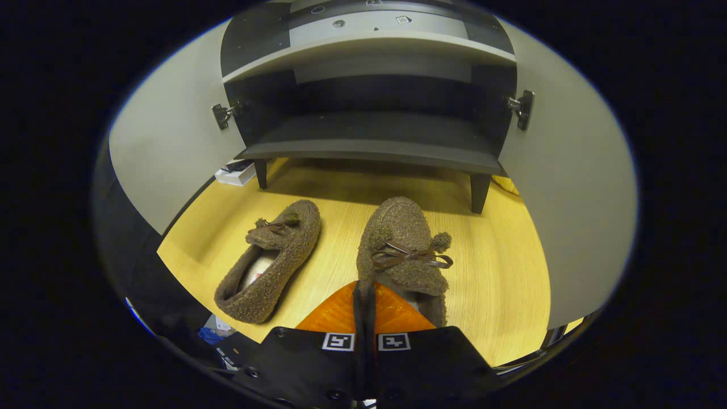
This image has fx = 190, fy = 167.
1. I need to know: is the shoe cabinet located at 369,136 over 500 mm from the camera? Format: JSON
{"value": false}
2. Which is closer to where the photo was taken from, point 237,125 or the floor located at 500,272? Format: JSON
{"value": "floor located at 500,272"}
3. Give me the depth of point 464,121. Answer in mm. A rough figure will do. Format: JSON
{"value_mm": 323}
